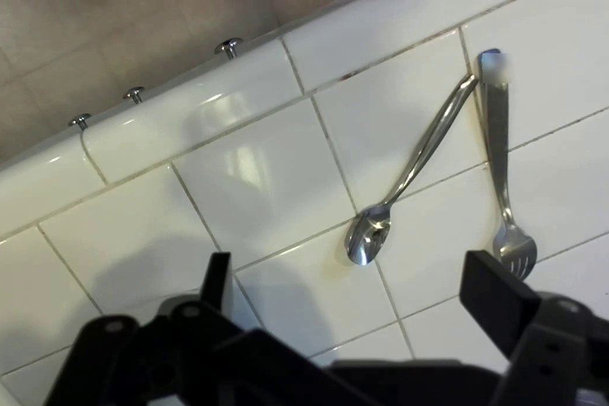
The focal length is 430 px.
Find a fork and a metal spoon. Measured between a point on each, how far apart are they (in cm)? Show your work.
Fork: pixel (515, 246), depth ≈ 35.9 cm
Metal spoon: pixel (369, 230), depth ≈ 34.4 cm
Offset across the image ≈ 12.6 cm
Depth offset = 35.9 - 34.4 = 1.5 cm
Straight-line distance = √(offset across the image² + depth offset²) = √(12.6² + 1.5²) = 12.7 cm
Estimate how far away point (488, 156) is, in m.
0.338
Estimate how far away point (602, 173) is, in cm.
35.2
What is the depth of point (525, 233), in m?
0.362
